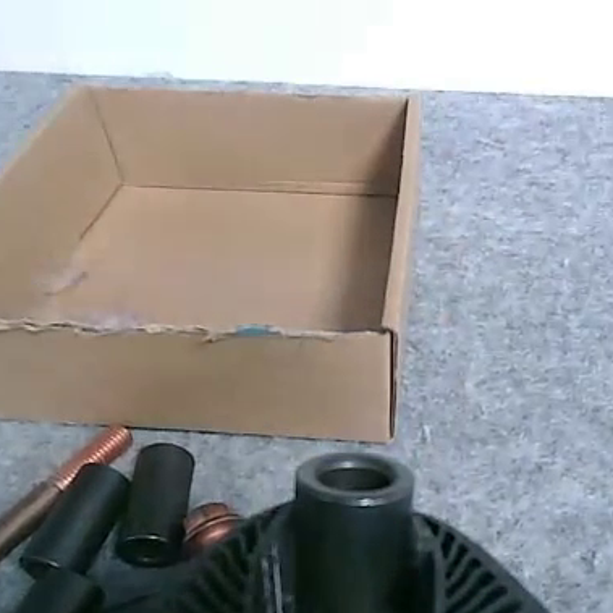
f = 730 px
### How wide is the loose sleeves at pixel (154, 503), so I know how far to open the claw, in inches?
0.7 inches

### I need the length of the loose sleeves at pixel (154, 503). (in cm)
3.7 centimetres

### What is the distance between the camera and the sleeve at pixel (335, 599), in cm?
11.7 centimetres

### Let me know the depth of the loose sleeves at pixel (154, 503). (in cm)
21.3 centimetres

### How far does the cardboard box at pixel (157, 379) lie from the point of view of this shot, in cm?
22.5 centimetres

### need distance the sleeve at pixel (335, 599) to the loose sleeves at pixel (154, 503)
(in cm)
11.2 centimetres

